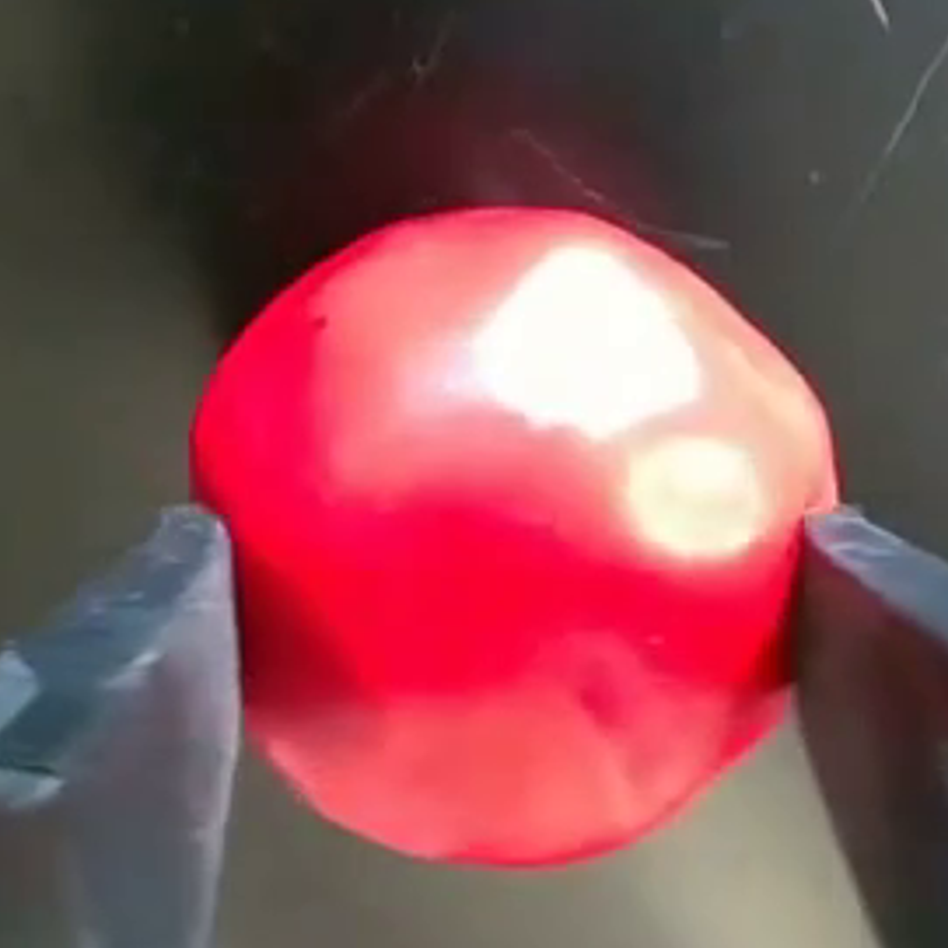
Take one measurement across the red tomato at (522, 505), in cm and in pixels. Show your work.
Actual size ≈ 6.1 cm
Endpoints: (457, 213), (600, 852)
Size in pixels = √((600 − 457)² + (852 − 213)²) = 655 px
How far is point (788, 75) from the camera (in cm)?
13.7
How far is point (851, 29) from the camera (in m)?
0.135
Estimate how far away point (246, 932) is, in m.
0.183
